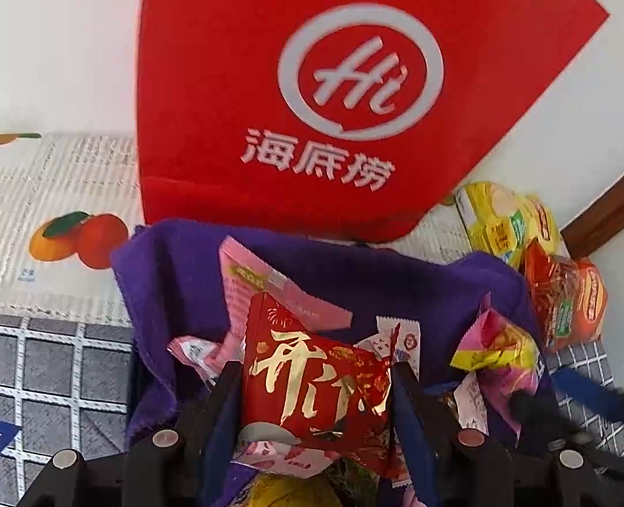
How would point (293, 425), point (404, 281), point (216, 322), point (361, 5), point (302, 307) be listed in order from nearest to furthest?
point (293, 425) < point (361, 5) < point (302, 307) < point (216, 322) < point (404, 281)

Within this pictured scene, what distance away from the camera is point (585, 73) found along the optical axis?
272 millimetres

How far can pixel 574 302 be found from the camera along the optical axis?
31.3 centimetres

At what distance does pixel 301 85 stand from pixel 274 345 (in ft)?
0.425

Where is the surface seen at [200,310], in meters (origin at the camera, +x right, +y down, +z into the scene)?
(-0.073, 0.036, 0.222)

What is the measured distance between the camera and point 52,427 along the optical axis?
0.151 meters

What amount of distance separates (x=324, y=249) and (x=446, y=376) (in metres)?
0.142

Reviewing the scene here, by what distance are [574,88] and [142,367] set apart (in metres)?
0.491

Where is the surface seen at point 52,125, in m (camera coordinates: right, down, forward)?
(-0.252, -0.131, 0.259)

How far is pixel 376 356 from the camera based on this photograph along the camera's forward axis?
0.379 ft

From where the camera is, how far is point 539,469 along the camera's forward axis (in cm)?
6.1

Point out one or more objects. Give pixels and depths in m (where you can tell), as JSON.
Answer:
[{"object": "grey checked sheet", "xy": [7, 376]}, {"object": "purple cloth", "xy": [174, 278], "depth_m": 0.214}]

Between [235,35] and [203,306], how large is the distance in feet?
0.537

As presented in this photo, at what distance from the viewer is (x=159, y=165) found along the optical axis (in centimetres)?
20.7

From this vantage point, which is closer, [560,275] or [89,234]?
[89,234]

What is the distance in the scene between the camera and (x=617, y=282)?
0.474m

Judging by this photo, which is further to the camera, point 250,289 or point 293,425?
point 250,289

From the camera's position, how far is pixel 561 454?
60mm
